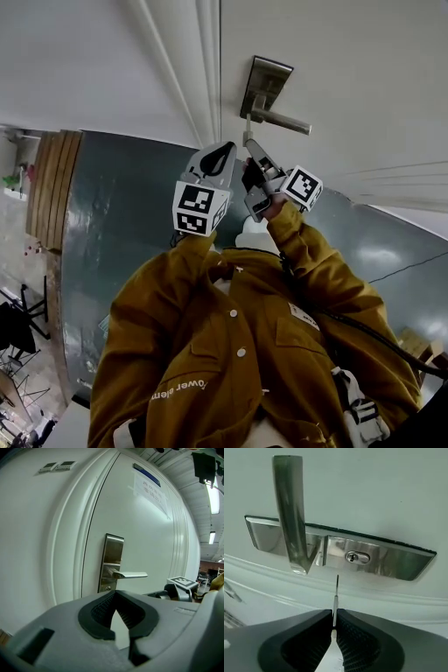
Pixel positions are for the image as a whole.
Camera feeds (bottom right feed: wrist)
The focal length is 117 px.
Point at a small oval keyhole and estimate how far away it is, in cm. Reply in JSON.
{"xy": [357, 559], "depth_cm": 17.8}
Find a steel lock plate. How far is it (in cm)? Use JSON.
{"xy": [405, 563], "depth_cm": 16.7}
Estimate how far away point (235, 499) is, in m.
0.161
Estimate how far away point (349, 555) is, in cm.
17.6
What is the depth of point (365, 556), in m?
0.174
